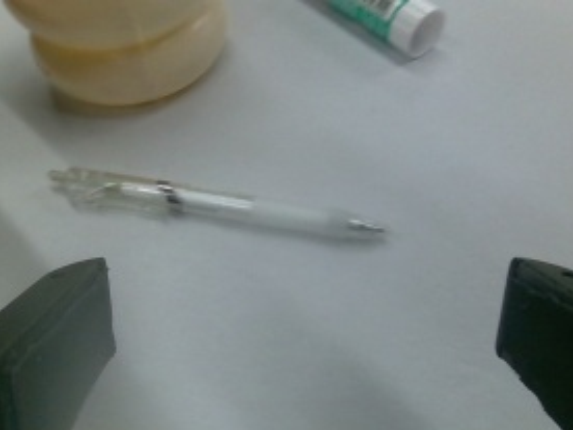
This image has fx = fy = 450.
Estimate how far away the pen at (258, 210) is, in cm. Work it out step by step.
Real span ~ 14.3 cm
Edge pixels: (57, 184), (382, 227)
Span in the image = sqrt((382 - 57)**2 + (227 - 184)**2) = 328 px
Depth = focal length * real span / span in the image = 450 * 14.3 / 328 = 19.6 cm
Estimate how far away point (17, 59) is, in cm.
26.5
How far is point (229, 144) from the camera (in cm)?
21.2
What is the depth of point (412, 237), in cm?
17.6
